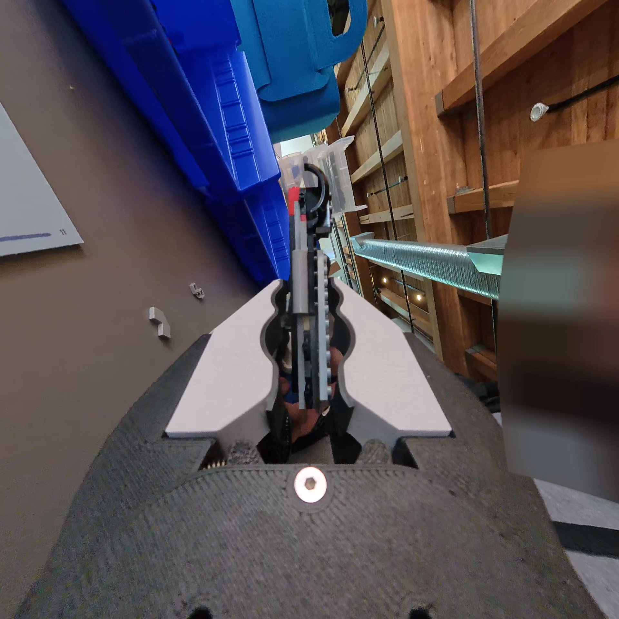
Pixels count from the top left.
By my estimate, point x=113, y=103 is 18.5 cm from the camera.
Of point x=496, y=43 and point x=392, y=461, the one in front from the camera's view is point x=392, y=461.
In this photo, of point x=162, y=355 and point x=386, y=247, the more distant one is point x=386, y=247.
Checking point x=1, y=596 against point x=465, y=122, the one with less depth is point x=1, y=596.
A straight line from point x=386, y=247 to point x=465, y=122 would be 193.9 cm long.
The vector from point x=1, y=596 to point x=496, y=43 has a length of 371.9 cm.
